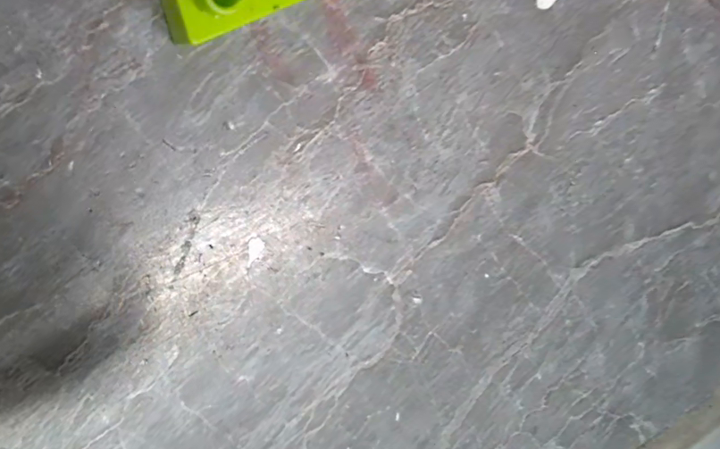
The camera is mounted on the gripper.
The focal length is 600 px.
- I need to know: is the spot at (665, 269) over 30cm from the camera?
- no
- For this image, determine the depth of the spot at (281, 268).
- around 14.3cm
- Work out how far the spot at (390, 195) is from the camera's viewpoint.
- around 15.8cm
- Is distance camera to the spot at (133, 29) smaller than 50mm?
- no
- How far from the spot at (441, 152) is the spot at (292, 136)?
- around 4.3cm
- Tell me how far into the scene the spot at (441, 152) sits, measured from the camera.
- around 16.4cm
